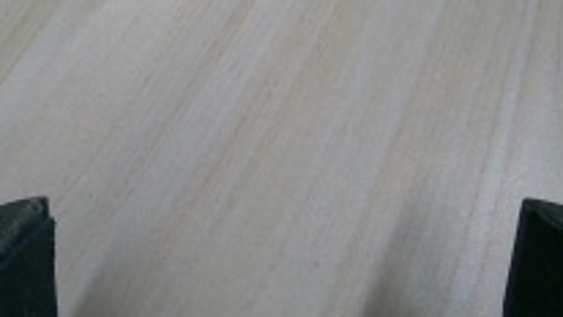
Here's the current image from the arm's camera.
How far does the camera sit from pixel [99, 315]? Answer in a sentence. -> The distance from the camera to pixel [99, 315] is 0.109 m.
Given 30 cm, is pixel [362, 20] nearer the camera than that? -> Yes.
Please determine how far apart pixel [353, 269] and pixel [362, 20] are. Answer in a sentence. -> Pixel [353, 269] and pixel [362, 20] are 0.062 m apart.
